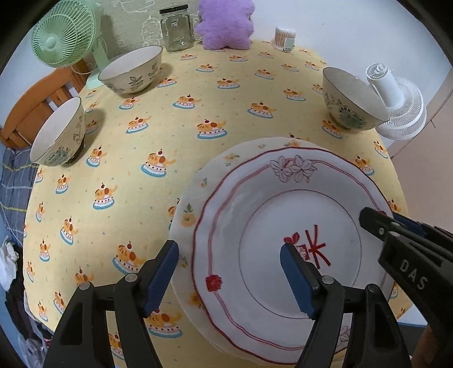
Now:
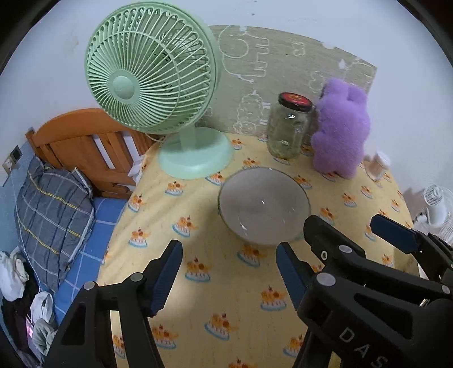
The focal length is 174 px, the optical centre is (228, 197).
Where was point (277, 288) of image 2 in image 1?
[143, 118]
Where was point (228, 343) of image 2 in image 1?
[98, 171]
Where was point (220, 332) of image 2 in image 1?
[94, 163]
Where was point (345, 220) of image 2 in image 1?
[228, 69]
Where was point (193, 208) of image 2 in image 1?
[99, 97]
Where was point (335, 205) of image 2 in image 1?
[219, 62]
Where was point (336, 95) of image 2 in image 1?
out of view
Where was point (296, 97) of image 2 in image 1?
[174, 6]
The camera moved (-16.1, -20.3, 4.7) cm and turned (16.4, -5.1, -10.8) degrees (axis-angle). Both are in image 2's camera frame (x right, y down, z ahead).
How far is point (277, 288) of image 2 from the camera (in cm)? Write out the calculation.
In image 1: (143, 118)
Lens distortion: too large to triangulate
Estimated depth ≈ 21.7 cm
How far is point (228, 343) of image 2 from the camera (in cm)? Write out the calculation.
In image 1: (98, 171)
Lens distortion: too large to triangulate
Estimated depth ≈ 17.0 cm
